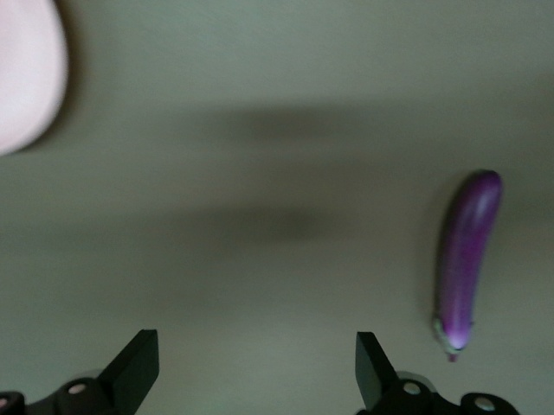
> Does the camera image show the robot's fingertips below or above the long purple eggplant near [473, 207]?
Below.
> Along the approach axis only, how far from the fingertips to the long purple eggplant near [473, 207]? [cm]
~16.0 cm.
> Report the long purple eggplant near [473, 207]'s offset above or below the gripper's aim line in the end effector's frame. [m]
0.052 m up.
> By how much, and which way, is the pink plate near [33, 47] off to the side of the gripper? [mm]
187 mm to the left.
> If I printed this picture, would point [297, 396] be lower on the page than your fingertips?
Yes.
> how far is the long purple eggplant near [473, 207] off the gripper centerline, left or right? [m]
0.196 m to the right.
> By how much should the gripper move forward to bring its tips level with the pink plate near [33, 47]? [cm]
~11.8 cm.
